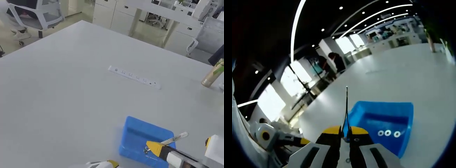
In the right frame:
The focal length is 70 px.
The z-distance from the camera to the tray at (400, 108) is 5.5 inches.
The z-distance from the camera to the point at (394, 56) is 18.9 inches.
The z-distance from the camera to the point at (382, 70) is 16.4 inches.
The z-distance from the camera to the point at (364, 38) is 180.1 inches.
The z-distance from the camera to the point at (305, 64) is 141.4 inches.
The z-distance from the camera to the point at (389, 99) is 8.8 inches.
